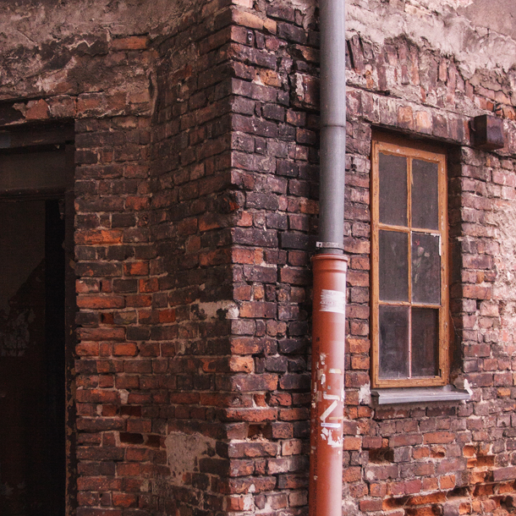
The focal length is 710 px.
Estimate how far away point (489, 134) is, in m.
4.074
